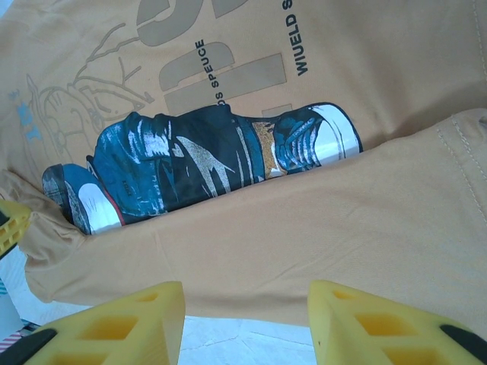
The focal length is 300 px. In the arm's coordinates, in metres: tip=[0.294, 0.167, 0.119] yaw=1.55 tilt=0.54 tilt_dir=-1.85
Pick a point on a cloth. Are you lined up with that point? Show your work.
Cloth: pixel (388, 223)
Spot straight below the gripper: (332, 191)
Gap right in the image ≈ 0.032 m
Gap up in the image ≈ -0.015 m
Image right, in the arm's axes = (cos(yaw), sin(yaw)) = (cos(1.55), sin(1.55)) = (0.021, 1.000)
Image up, in the arm's axes = (-sin(yaw), cos(yaw)) = (-1.000, 0.021)
Move = gap right × image right + gap up × image up = 0.032 × (0.021, 1.000) + (-0.015) × (-1.000, 0.021) = (0.016, 0.032) m
Goal = tip + move = (0.294, 0.167) + (0.016, 0.032) = (0.310, 0.199) m
Length of the move = √(0.016² + 0.032²) = 0.036 m
Lined up (within 0.02 m)? 0.036 ≥ 0.02, so no
